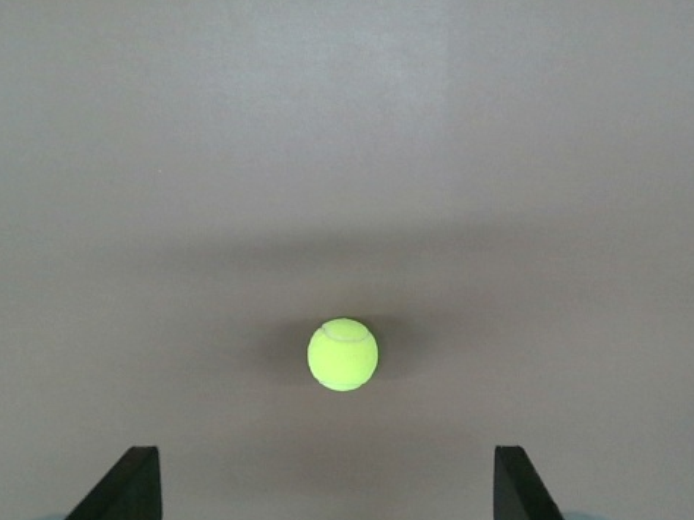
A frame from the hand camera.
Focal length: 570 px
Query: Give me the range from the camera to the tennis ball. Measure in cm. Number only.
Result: 48.2
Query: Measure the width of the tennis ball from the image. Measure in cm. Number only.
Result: 5.9
